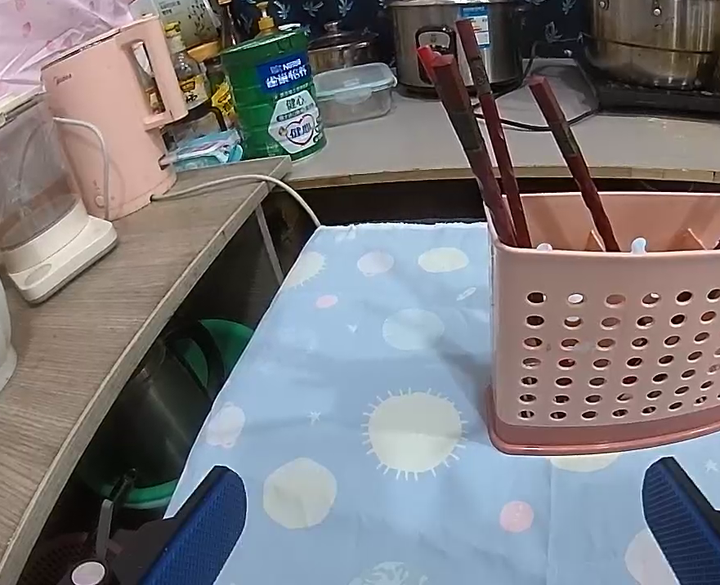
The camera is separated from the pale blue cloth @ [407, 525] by 264 millimetres.
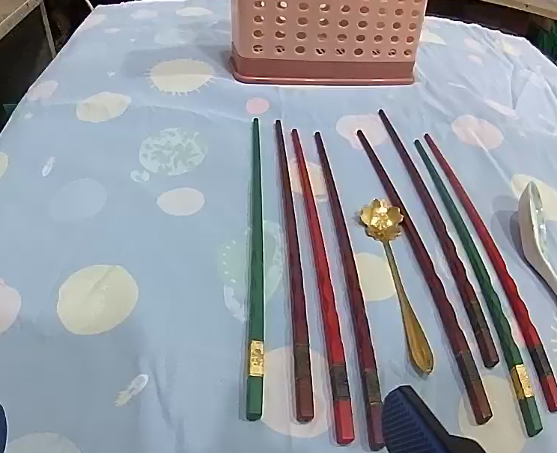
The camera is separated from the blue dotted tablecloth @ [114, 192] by 296 millimetres.
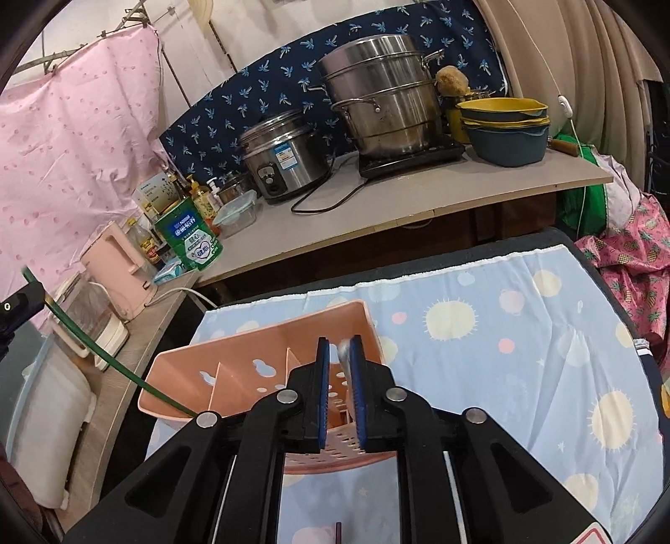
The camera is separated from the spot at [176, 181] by 872 millimetres.
